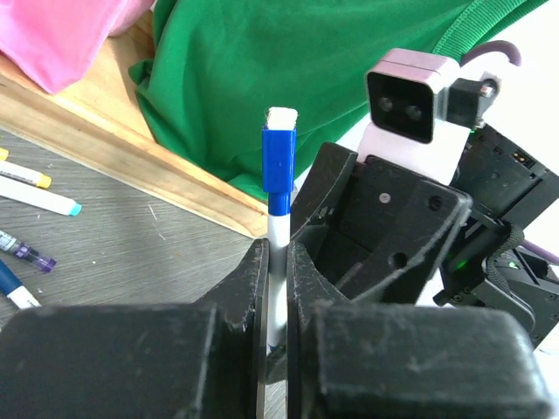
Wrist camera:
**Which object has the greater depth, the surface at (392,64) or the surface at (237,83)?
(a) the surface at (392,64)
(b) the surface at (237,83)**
(b)

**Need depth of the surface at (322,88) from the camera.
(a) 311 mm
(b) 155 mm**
(a)

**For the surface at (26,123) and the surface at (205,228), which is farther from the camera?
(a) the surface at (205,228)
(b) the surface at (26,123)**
(a)

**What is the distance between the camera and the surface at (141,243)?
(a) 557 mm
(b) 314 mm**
(b)

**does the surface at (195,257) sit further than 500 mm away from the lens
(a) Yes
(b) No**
(b)

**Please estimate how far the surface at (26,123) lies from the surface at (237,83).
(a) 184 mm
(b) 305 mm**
(a)

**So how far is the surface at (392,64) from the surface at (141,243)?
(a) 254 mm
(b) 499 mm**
(a)

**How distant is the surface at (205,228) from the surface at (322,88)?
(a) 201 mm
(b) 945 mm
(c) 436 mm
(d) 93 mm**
(a)

